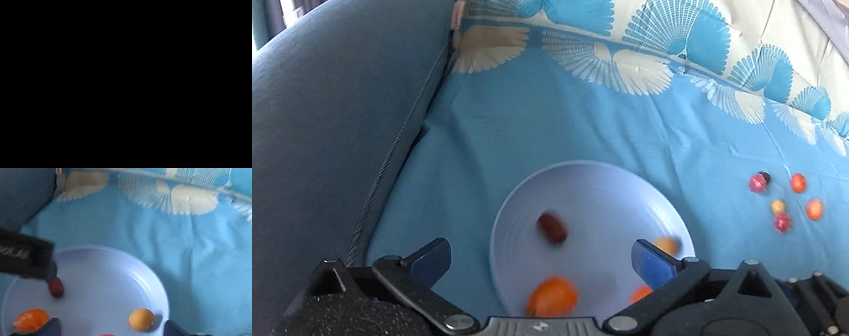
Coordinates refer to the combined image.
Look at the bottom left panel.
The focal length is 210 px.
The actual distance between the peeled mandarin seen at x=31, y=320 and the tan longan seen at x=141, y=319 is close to 121 millimetres.
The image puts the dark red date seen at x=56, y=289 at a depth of 259 millimetres.
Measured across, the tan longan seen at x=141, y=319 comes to 30 millimetres.
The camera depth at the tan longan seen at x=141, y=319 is 224 millimetres.
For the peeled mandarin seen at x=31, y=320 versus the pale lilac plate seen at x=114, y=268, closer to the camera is the peeled mandarin.
